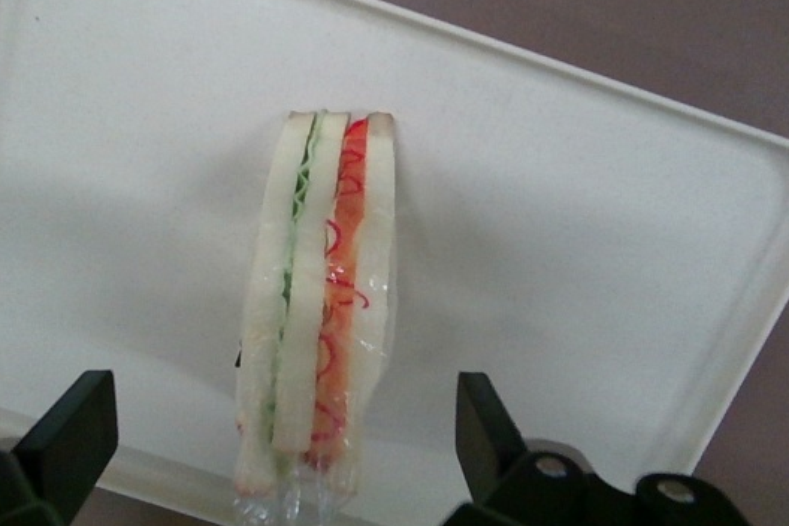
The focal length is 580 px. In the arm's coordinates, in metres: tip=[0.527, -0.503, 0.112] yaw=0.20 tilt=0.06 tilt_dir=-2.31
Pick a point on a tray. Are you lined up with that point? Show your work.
Tray: pixel (75, 129)
Where the gripper would land: (297, 353)
Offset right in the picture ≈ -0.110 m
Offset up in the picture ≈ 0.061 m
Picture right, in the arm's axes = (cos(yaw), sin(yaw)) = (cos(0.20), sin(0.20)) = (0.980, 0.199)
Picture up, in the arm's axes = (-sin(yaw), cos(yaw)) = (-0.199, 0.980)
Move = offset right × picture right + offset up × picture up = -0.110 × (0.980, 0.199) + 0.061 × (-0.199, 0.980) = (-0.120, 0.038) m
Goal = tip + move = (0.527, -0.503) + (-0.120, 0.038) = (0.407, -0.465) m
Length of the move = √((-0.120)² + 0.038²) = 0.126 m
Lined up (within 0.02 m)? 0.126 ≥ 0.02, so no
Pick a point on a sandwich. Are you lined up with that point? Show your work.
Sandwich: pixel (317, 308)
Where the gripper would land: (297, 353)
Offset right in the picture ≈ 0.006 m
Offset up in the picture ≈ 0.012 m
Picture right, in the arm's axes = (cos(yaw), sin(yaw)) = (cos(0.20), sin(0.20)) = (0.980, 0.199)
Picture up, in the arm's axes = (-sin(yaw), cos(yaw)) = (-0.199, 0.980)
Move = offset right × picture right + offset up × picture up = 0.006 × (0.980, 0.199) + 0.012 × (-0.199, 0.980) = (0.003, 0.013) m
Goal = tip + move = (0.527, -0.503) + (0.003, 0.013) = (0.530, -0.490) m
Length of the move = √(0.003² + 0.013²) = 0.013 m
Lined up (within 0.02 m)? 0.013 < 0.02, so yes
